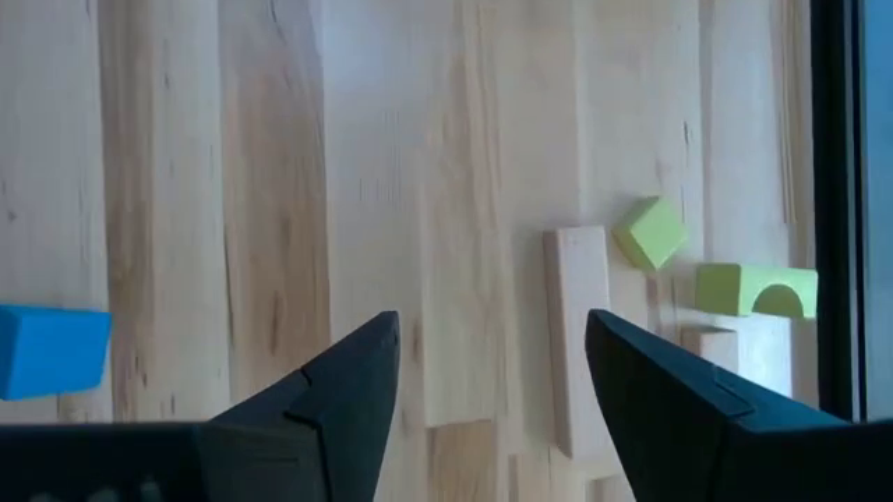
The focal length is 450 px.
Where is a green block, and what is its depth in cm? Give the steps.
Position in the image: (649, 232)
Edges: (626, 258), (674, 210)
Span in the image = √((674 − 626)² + (258 − 210)²) = 68 px
Physical span ≈ 3.8 cm
Distance from the camera = focal length × physical span ÷ span in the image = 450 × 3.8 ÷ 68 = 25.1 cm
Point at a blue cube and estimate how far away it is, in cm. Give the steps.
Position in the image: (53, 339)
Edges: (55, 310), (55, 393)
Span in the image = 393 − 310 = 83 px
Physical span ≈ 3.2 cm
Distance from the camera = focal length × physical span ÷ span in the image = 450 × 3.2 ÷ 83 = 17.3 cm
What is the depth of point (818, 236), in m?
0.30
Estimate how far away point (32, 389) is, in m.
0.16
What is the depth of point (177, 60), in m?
0.19
